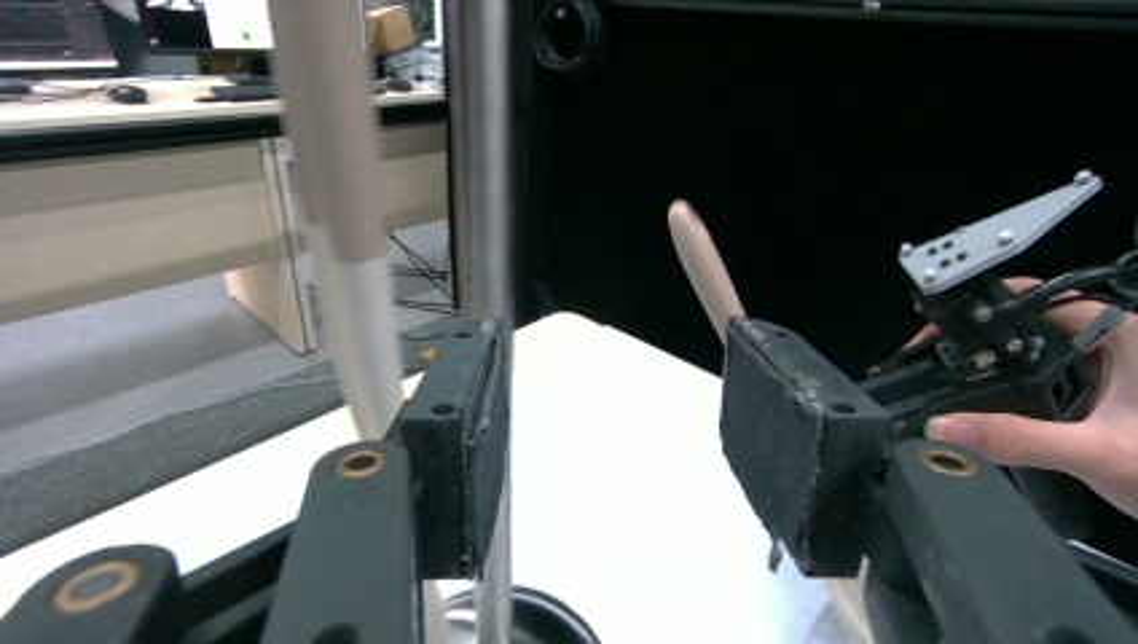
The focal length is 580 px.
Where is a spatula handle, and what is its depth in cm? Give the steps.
Pixel: (336, 202)
Opposite edges: (309, 220), (383, 210)
Span in the image = sqrt((383 - 309)^2 + (220 - 210)^2) = 75 px
Physical span: about 1.8 cm
Distance from the camera = focal length * physical span / span in the image = 580 * 1.8 / 75 = 13.9 cm
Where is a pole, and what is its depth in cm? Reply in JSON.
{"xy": [481, 162], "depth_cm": 17.1}
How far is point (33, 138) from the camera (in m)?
0.809
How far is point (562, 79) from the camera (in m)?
1.444
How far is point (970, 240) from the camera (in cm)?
26.6
